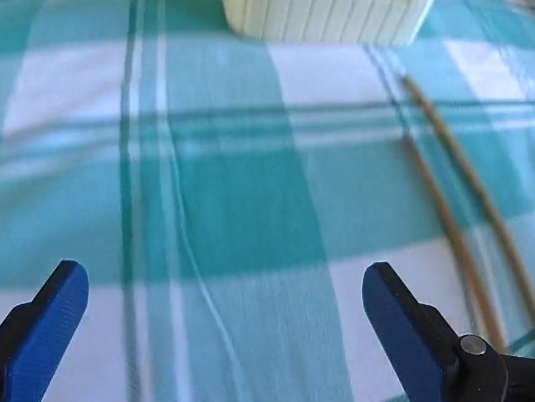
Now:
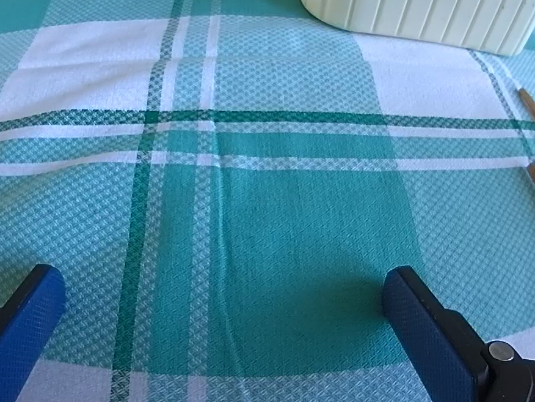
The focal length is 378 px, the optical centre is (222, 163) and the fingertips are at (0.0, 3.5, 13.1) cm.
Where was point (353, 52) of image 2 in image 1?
[265, 60]
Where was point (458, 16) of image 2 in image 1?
[350, 24]
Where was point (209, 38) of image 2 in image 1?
[159, 56]
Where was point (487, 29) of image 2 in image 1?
[377, 30]
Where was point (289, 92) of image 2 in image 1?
[217, 95]
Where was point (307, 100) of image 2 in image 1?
[230, 100]
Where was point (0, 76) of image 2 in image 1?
[2, 95]
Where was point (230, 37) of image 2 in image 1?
[174, 54]
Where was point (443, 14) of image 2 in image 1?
[337, 24]
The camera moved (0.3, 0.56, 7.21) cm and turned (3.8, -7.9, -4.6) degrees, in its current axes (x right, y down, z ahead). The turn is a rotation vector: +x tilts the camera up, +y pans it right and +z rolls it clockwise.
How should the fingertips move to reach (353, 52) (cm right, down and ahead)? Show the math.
Same point in image 1: (265, 60)
Lens distortion: too large to triangulate
Estimated depth: about 17.5 cm
Right of the camera: about 6.6 cm
Down from the camera: about -5.5 cm
Offset = (right, down, depth) - fingertips = (6.6, -5.5, 17.5) - (0.0, 3.5, 13.1) = (6.6, -9.0, 4.4) cm
Between the fingers? no
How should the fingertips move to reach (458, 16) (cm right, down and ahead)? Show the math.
Same point in image 1: (350, 24)
Lens distortion: too large to triangulate
Estimated depth: about 16.7 cm
Right of the camera: about 13.0 cm
Down from the camera: about -8.1 cm
Offset = (right, down, depth) - fingertips = (13.0, -8.1, 16.7) - (0.0, 3.5, 13.1) = (13.0, -11.6, 3.6) cm
Between the fingers? no
